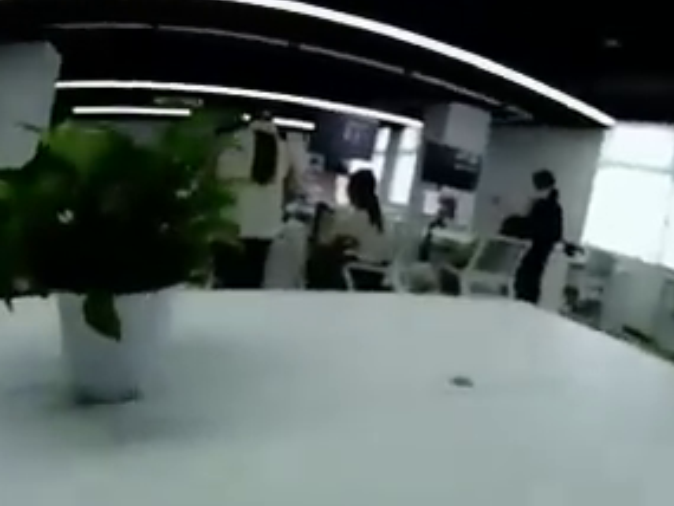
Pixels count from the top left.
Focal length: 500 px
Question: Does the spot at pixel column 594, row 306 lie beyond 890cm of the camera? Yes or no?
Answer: no

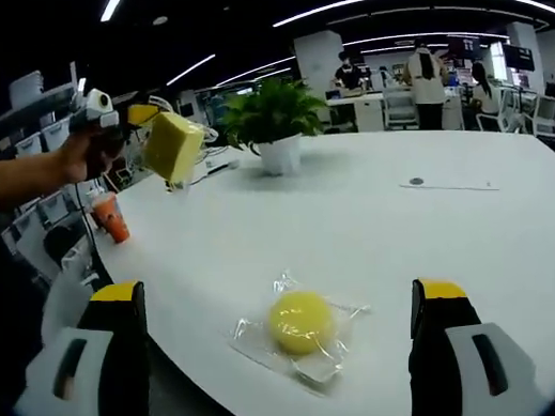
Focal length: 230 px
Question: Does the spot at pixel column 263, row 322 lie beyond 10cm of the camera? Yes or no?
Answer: yes

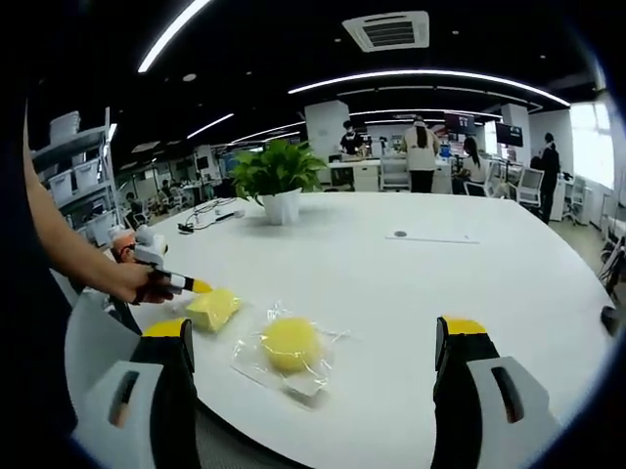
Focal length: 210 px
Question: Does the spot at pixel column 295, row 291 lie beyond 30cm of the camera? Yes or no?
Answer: yes

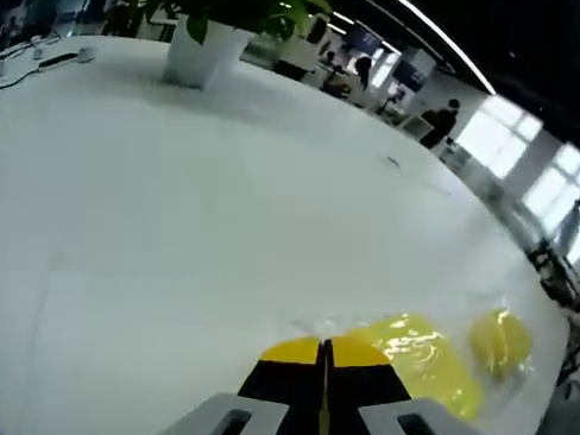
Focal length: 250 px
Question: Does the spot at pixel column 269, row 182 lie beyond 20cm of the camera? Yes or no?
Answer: yes

